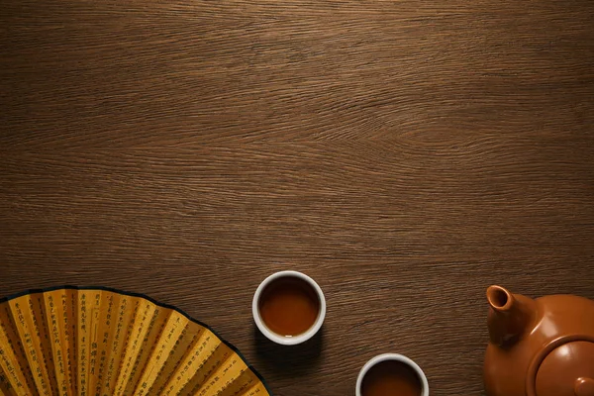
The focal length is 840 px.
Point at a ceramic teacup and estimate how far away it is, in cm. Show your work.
Pixel: (288, 308)
Edge pixels: (272, 274), (305, 341)
Size in the image = √((305 - 272)² + (341 - 274)²) = 75 px
Physical size ≈ 6.5 cm
Distance from the camera = focal length · physical size / size in the image = 840 · 6.5 / 75 = 72.8 cm
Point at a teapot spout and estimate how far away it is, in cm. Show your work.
Pixel: (509, 316)
Edge pixels: (506, 289), (509, 346)
Size in the image = √((509 - 506)² + (346 - 289)²) = 57 px
Physical size ≈ 4.4 cm
Distance from the camera = focal length · physical size / size in the image = 840 · 4.4 / 57 = 64.8 cm
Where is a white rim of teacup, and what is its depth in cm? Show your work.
Pixel: (283, 338)
Edge pixels: (276, 272), (298, 343)
Size in the image = √((298 - 276)² + (343 - 272)²) = 74 px
Physical size ≈ 6.4 cm
Distance from the camera = focal length · physical size / size in the image = 840 · 6.4 / 74 = 72.6 cm
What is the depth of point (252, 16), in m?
0.802
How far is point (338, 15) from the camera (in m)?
0.803
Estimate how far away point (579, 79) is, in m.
0.802
